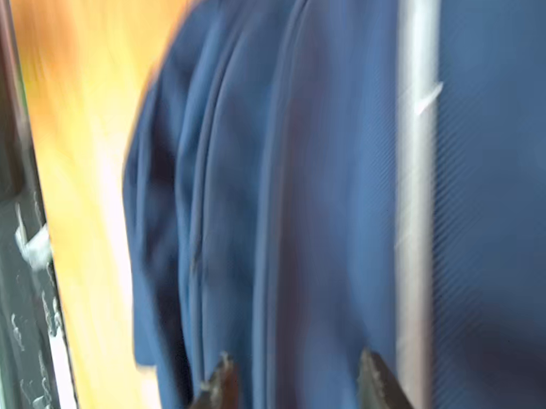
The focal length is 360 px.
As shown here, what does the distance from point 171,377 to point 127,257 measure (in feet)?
0.271

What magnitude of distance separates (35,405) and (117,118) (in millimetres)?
197

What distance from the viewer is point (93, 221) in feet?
0.907

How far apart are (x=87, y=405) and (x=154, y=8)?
27.1 centimetres

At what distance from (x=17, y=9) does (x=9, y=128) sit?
0.104 meters

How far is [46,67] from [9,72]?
0.039m

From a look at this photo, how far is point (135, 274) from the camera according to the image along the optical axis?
239 millimetres

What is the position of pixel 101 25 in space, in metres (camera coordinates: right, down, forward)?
(-0.139, -0.137, 0.292)

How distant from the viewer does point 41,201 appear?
29.3 cm

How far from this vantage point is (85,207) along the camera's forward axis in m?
0.280

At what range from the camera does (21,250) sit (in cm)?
29.4

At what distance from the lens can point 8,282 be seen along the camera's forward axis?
295 mm

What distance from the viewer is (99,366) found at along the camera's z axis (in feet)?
0.865

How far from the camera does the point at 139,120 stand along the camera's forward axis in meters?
0.264

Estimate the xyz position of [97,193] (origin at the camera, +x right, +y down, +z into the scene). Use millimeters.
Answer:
(-129, -9, 277)

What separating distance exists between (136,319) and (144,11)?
8.43 inches

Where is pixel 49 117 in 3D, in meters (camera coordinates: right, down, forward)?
(-0.179, -0.067, 0.299)

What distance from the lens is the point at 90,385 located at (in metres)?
0.264
